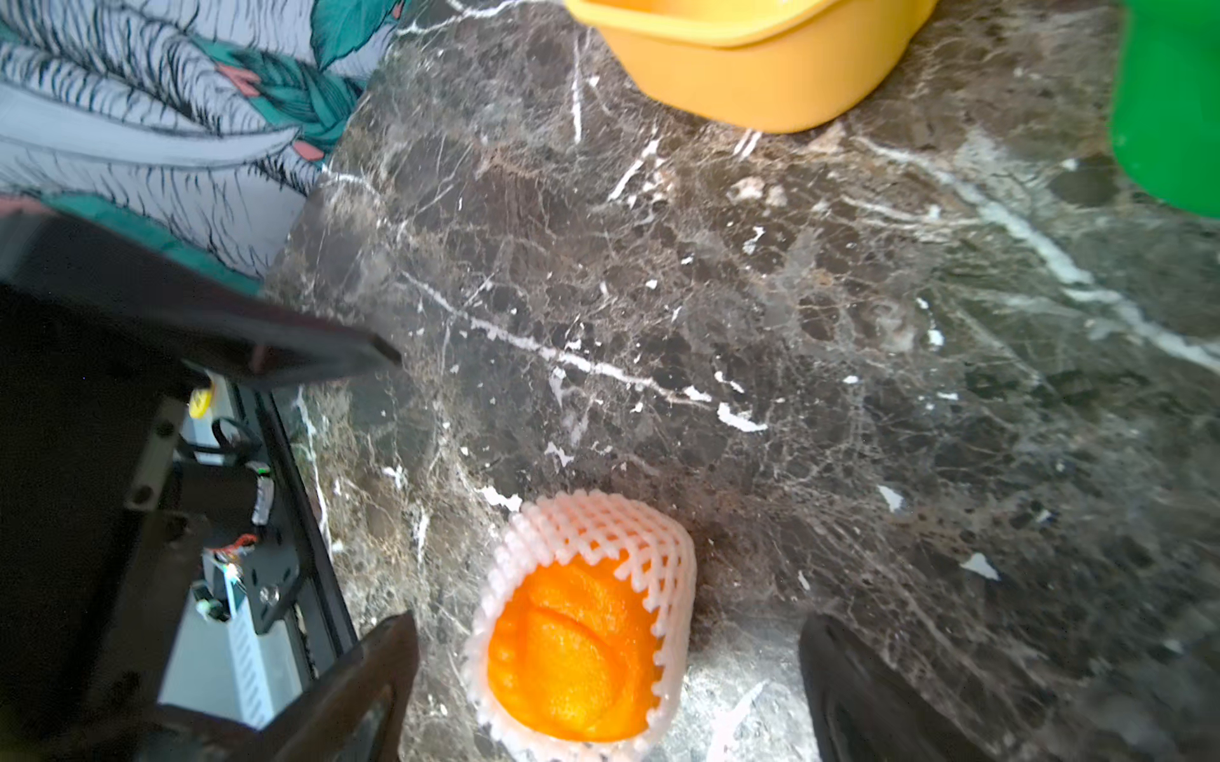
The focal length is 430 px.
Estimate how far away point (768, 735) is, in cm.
14.9
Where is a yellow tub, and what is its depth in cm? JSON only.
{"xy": [764, 65], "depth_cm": 15.4}
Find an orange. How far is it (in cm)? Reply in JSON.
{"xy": [574, 673], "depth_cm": 12.5}
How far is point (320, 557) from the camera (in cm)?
31.9
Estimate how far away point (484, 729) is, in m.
0.21
